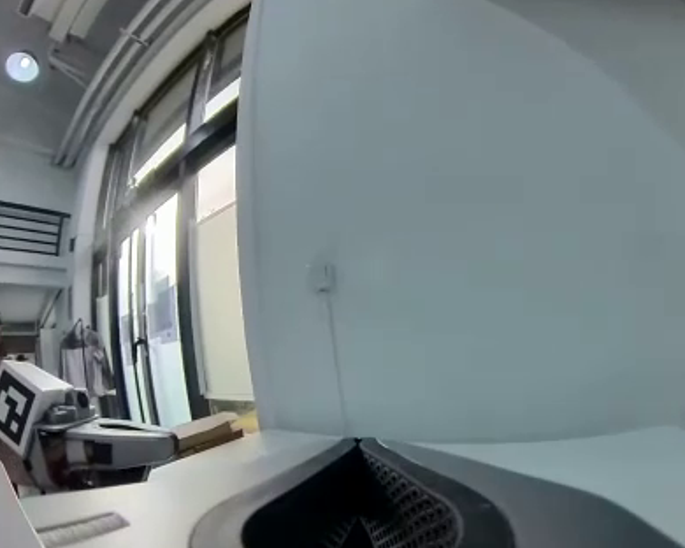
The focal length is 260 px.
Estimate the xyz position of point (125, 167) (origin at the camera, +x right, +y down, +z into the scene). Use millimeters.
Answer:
(-3297, -1705, 3362)

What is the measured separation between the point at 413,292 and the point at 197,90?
304.6 cm

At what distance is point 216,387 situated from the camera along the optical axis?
63.14 inches

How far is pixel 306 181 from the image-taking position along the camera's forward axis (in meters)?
0.990

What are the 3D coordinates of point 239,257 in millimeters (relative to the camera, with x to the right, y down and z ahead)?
(-428, -75, 1079)

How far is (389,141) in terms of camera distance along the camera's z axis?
854 mm

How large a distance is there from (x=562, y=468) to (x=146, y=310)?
291.0cm

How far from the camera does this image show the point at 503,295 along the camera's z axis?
0.623 m

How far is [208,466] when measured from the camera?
55.1 centimetres

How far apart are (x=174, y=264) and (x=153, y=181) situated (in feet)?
3.623

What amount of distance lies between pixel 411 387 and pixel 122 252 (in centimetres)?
353.2

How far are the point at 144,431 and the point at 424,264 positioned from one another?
2.338 feet

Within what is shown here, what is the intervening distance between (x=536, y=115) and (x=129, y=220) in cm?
361.9

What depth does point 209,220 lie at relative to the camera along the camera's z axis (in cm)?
187.6

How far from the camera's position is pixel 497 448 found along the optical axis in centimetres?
42.2

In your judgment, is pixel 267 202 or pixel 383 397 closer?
pixel 383 397

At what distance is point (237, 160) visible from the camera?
119.4 centimetres

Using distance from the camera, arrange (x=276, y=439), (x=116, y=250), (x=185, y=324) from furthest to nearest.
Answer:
(x=116, y=250)
(x=185, y=324)
(x=276, y=439)

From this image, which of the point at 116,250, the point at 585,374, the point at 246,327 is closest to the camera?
the point at 585,374

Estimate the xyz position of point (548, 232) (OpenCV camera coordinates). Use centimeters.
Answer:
(54.0, -12.4, 59.0)

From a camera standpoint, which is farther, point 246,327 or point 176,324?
point 176,324

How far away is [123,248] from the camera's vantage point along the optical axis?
2.677m
